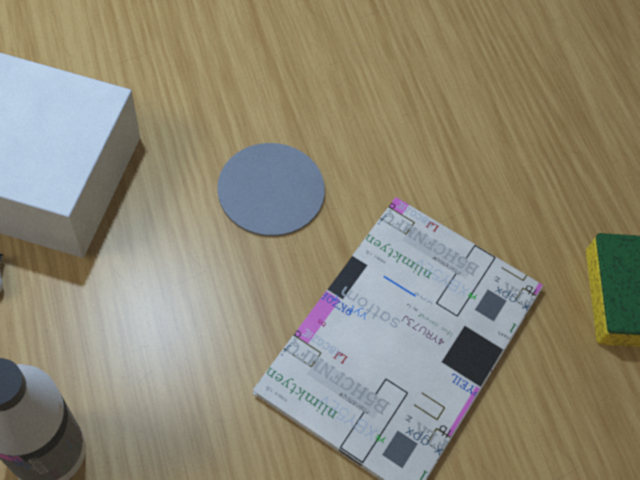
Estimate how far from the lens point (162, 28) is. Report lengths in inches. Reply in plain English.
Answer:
The camera sees point (162, 28) at a depth of 35.0 inches.
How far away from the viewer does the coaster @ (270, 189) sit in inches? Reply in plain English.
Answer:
The distance from the camera to the coaster @ (270, 189) is 31.7 inches.
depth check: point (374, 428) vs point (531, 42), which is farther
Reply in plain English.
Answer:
Comparing how far point (374, 428) and point (531, 42) are from the camera, the farther is point (531, 42).
